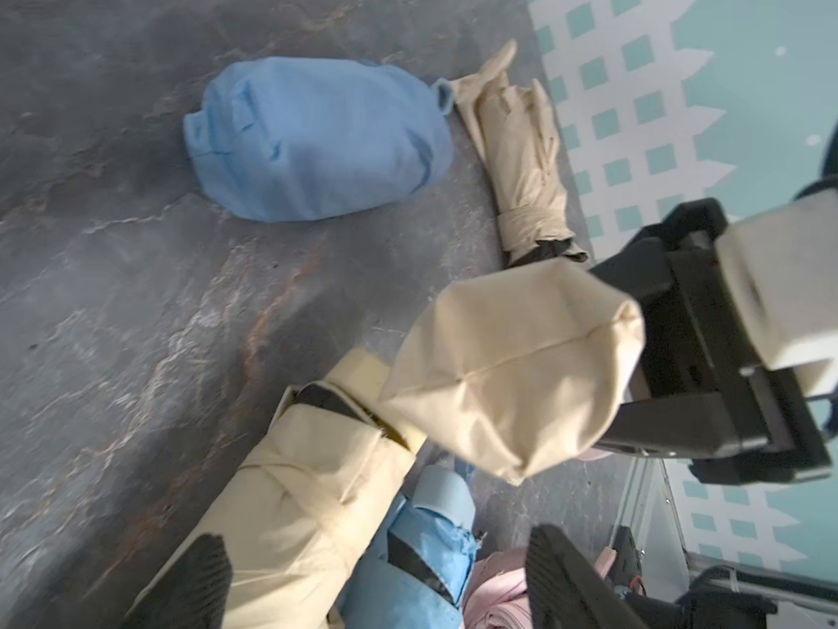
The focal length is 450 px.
Wrist camera view: which way, up or down, to aim the gripper at the blue sleeve at <321, 136>? Up, in the camera frame.
you're the gripper. is the beige sleeve at <510, 375> less than 3.7 inches from your fingertips? Return a boolean. true
How far off are the gripper fingertips from the bare beige umbrella at <307, 521>? 2.9 inches from the fingertips.
What's the horizontal offset of the blue sleeve at <321, 136> from the tool tip in this view? Roughly 0.9 inches to the left for the blue sleeve at <321, 136>.
Tell me the along-axis distance from the gripper's tips to the blue sleeve at <321, 136>. About 5.6 inches along the axis.
